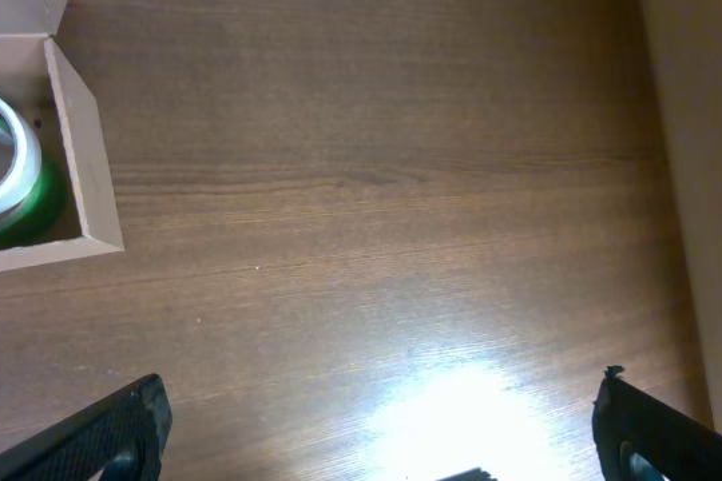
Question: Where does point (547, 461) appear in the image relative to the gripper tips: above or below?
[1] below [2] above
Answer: [1] below

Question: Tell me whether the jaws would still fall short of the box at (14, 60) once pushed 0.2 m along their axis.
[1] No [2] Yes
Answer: [2] Yes

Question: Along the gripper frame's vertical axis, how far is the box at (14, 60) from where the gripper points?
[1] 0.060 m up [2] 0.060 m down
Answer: [1] 0.060 m up

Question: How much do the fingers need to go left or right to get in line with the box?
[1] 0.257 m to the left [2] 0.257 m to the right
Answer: [1] 0.257 m to the left

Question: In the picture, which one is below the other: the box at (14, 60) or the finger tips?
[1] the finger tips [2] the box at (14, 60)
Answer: [1] the finger tips

